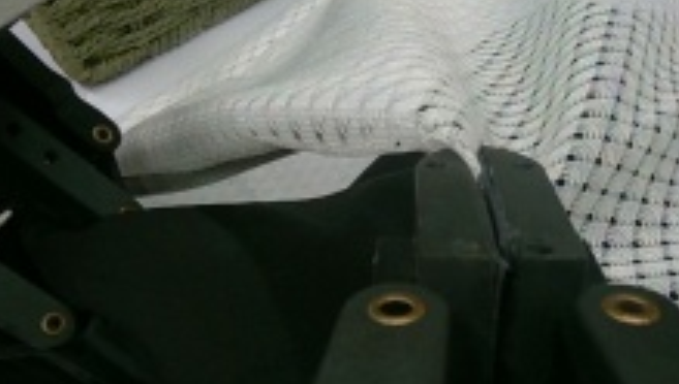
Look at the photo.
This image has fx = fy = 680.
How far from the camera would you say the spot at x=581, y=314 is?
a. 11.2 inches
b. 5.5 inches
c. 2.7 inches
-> c. 2.7 inches
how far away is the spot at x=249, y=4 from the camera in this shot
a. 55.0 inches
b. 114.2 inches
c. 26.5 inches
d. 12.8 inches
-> d. 12.8 inches
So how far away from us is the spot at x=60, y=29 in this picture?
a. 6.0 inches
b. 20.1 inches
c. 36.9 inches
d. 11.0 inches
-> d. 11.0 inches
